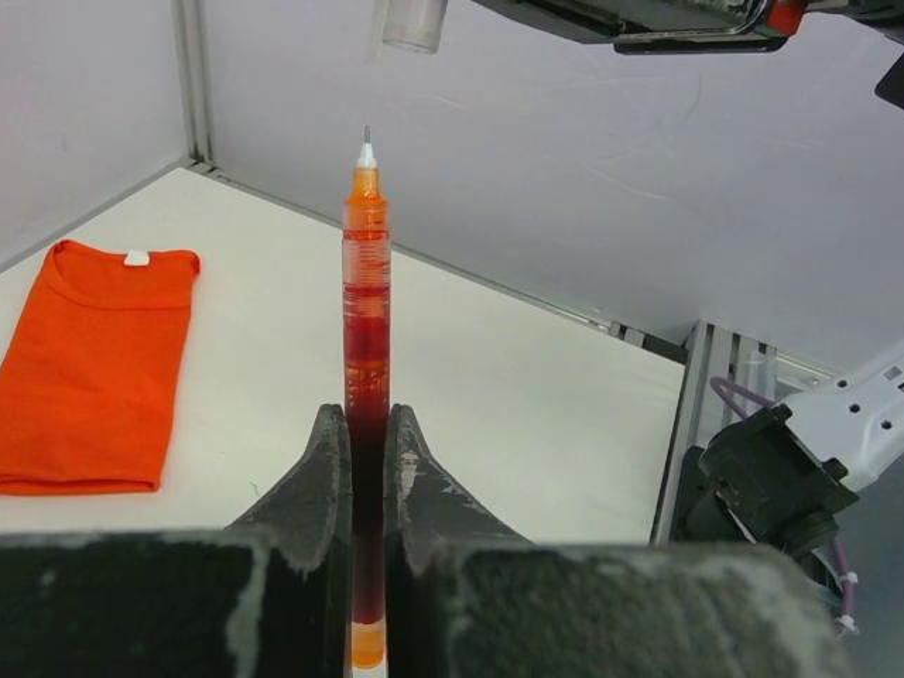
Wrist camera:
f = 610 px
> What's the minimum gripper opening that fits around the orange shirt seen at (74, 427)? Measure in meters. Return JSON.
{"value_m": 0.152}
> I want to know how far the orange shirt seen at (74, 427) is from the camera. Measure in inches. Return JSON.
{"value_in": 20.1}
